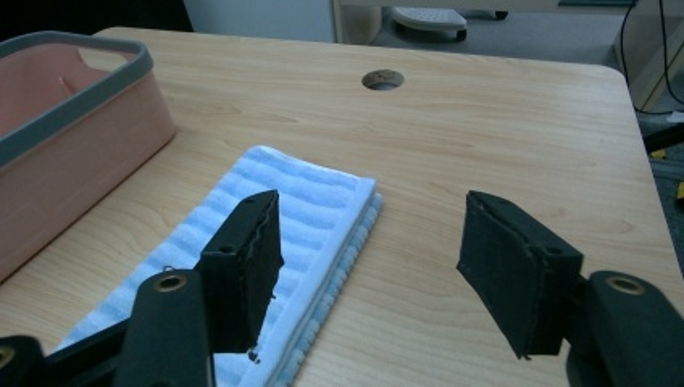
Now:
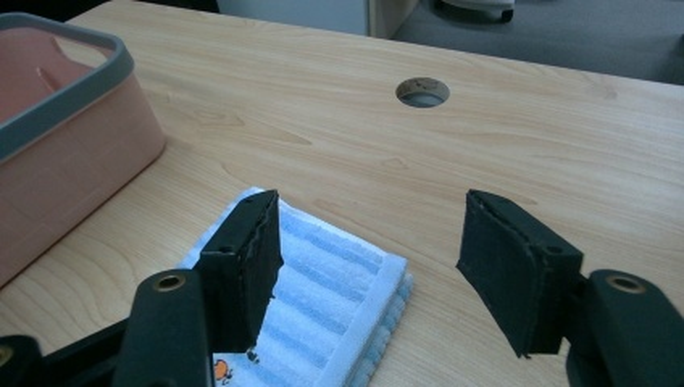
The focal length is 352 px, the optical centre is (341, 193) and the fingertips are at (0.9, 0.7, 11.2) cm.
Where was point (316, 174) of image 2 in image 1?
[303, 141]
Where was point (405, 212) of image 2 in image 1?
[374, 159]
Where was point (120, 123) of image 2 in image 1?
[142, 108]
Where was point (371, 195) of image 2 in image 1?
[347, 151]
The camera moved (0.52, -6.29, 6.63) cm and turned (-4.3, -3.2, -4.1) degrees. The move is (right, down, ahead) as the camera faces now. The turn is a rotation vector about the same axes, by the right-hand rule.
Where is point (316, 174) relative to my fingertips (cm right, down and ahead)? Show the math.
Same point in image 1: (303, 141)
Lens distortion: small
Without the rotation = (303, 141) rotated by (4.3, 3.2, 4.1) degrees = (327, 112)
Shift in y = 112 - 174 = -62 px
Pixels from centre = 112 - 193 = -81 px
Depth = (focal length * move down - pixels from centre * move ahead) / shift = (352 * (-6.29) - (-81) * 6.63) / (-62) = (-2214.08 - (-537.03)) / (-62) = -1677.05 / (-62) = 27.0 cm
Right of the camera = (x - centre x) * depth / focal length = (316 - 341) * 27.0 / 352 = -1.9 cm
Down from the camera = (y - centre y) * depth / focal length = (174 - 193) * 27.0 / 352 = -1.5 cm
From the fingertips = (right, down, depth) - fingertips = (-1.9, -1.5, 27.0) - (0.9, 0.7, 11.2) = (-2.8, -2.2, 15.8) cm
Between the fingers? no
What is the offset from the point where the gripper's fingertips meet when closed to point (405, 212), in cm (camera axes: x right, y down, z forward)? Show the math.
Same point in image 1: (374, 159)
Lens distortion: small
Without the rotation = (374, 159) rotated by (4.3, 3.2, 4.1) degrees = (398, 135)
Shift in y = 135 - 212 = -77 px
Pixels from centre = 135 - 193 = -58 px
Depth = (focal length * move down - pixels from centre * move ahead) / shift = (352 * (-6.29) - (-58) * 6.63) / (-77) = (-2214.08 - (-384.54)) / (-77) = -1829.54 / (-77) = 23.8 cm
Right of the camera = (x - centre x) * depth / focal length = (405 - 341) * 23.8 / 352 = 4.3 cm
Down from the camera = (y - centre y) * depth / focal length = (212 - 193) * 23.8 / 352 = 1.3 cm
From the fingertips = (right, down, depth) - fingertips = (4.3, 1.3, 23.8) - (0.9, 0.7, 11.2) = (3.4, 0.6, 12.6) cm
Between the fingers? no
